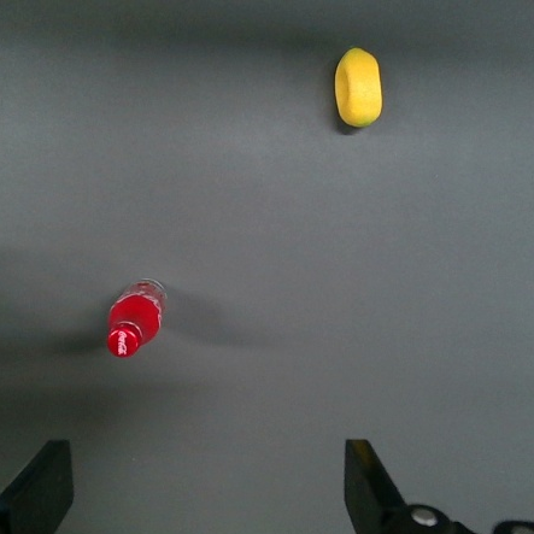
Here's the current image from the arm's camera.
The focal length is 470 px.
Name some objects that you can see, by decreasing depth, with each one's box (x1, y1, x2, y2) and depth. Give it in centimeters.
yellow object: [335, 48, 382, 128]; 51.0 cm
red bottle: [107, 280, 166, 357]; 43.1 cm

